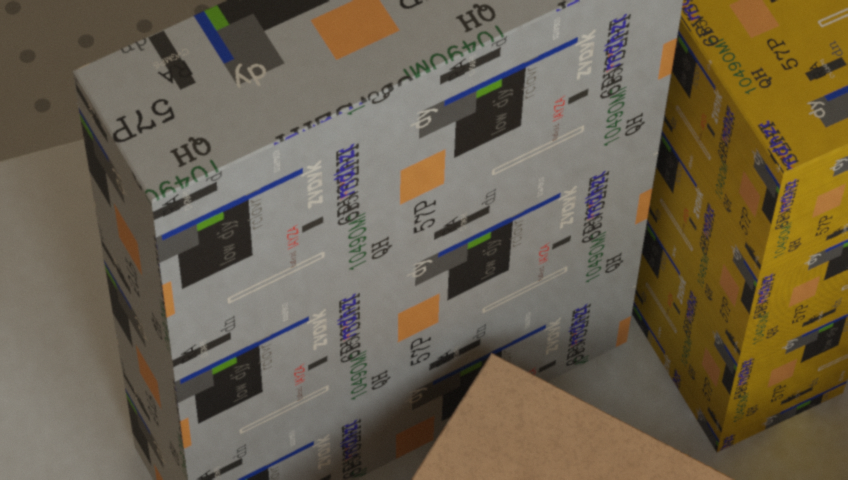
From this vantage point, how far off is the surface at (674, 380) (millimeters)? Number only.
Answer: 1257
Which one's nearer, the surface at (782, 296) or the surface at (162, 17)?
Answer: surface at (782, 296)
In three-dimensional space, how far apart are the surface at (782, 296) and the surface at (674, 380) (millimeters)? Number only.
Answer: 131
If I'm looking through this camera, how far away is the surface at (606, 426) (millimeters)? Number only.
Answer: 1152
